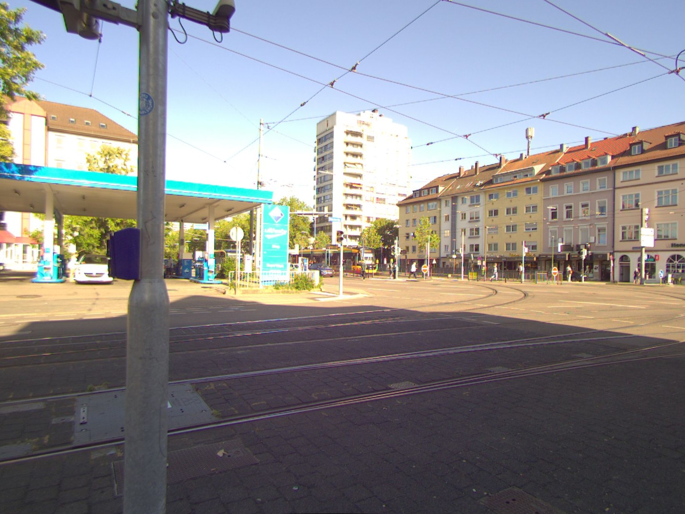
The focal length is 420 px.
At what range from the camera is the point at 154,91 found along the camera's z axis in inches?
65.1

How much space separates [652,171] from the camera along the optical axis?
5206cm

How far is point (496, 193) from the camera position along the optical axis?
70944 millimetres

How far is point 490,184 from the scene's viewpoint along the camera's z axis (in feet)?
232

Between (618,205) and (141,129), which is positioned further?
(618,205)

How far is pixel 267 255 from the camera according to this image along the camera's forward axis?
19.6 m

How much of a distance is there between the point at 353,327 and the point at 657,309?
34.1 ft

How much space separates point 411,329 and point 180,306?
7.86 metres

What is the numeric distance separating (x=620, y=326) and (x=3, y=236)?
54.3m

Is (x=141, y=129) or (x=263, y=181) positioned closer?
(x=141, y=129)

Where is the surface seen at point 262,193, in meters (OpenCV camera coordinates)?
(-4.58, -3.47, 23.91)

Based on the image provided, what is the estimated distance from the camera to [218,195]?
22.8 metres

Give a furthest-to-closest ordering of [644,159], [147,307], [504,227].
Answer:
[504,227], [644,159], [147,307]

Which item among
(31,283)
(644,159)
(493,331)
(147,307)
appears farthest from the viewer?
(644,159)

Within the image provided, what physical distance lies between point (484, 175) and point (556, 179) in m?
14.9

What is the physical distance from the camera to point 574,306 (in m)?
13.8

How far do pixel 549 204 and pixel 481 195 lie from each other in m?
20.7

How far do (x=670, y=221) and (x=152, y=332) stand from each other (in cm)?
6048

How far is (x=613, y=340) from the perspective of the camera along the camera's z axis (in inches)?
305

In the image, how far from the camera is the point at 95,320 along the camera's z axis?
9553 millimetres

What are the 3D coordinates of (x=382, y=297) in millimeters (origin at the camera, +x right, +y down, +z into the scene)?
(1585, 1548, 16860)

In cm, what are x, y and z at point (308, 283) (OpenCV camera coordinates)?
(-164, 123, 2011)

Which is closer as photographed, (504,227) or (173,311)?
(173,311)
